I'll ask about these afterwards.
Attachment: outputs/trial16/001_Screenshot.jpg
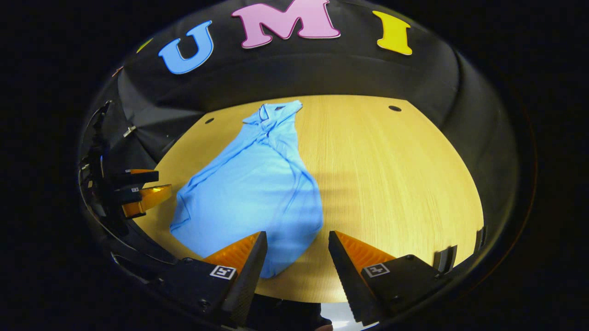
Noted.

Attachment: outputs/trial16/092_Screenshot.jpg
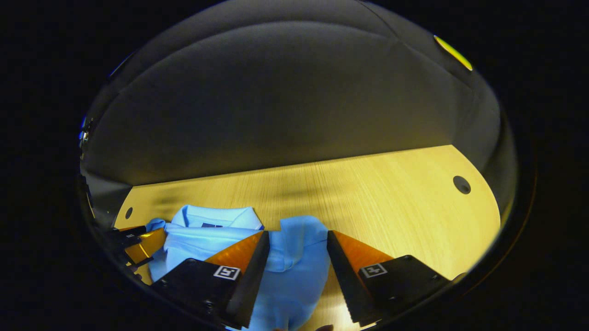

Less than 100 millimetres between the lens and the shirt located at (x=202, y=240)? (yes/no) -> no
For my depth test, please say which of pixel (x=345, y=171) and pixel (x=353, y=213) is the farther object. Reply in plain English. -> Looking at pixel (x=345, y=171) and pixel (x=353, y=213), the one further back is pixel (x=345, y=171).
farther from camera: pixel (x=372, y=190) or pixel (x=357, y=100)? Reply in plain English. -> From the camera's viewpoint, the farther of pixel (x=372, y=190) and pixel (x=357, y=100) is pixel (x=372, y=190).
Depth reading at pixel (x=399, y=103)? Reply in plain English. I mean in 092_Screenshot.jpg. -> The camera is separated from pixel (x=399, y=103) by 156 millimetres.
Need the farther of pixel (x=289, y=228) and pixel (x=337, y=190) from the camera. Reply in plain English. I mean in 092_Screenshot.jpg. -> Seen from the camera, of pixel (x=289, y=228) and pixel (x=337, y=190) the further one is pixel (x=337, y=190).
